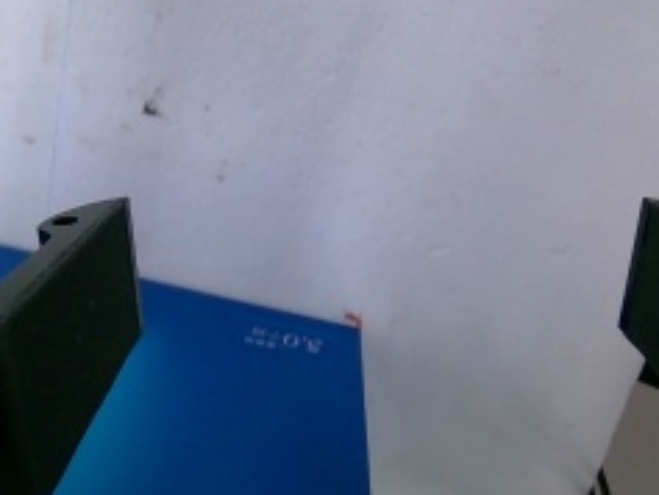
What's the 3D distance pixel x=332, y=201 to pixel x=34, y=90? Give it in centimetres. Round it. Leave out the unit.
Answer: 14
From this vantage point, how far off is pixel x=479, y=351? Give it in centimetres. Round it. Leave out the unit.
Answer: 30
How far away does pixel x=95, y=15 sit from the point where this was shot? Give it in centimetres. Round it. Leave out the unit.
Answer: 25
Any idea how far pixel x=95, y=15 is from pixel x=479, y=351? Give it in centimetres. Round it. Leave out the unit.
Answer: 23
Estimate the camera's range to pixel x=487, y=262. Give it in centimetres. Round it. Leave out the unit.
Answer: 29
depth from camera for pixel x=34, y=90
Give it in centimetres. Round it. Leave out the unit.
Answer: 26
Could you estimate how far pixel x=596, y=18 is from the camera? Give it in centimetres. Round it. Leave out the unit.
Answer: 25
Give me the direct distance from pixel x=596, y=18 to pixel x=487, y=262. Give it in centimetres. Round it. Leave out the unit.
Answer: 12
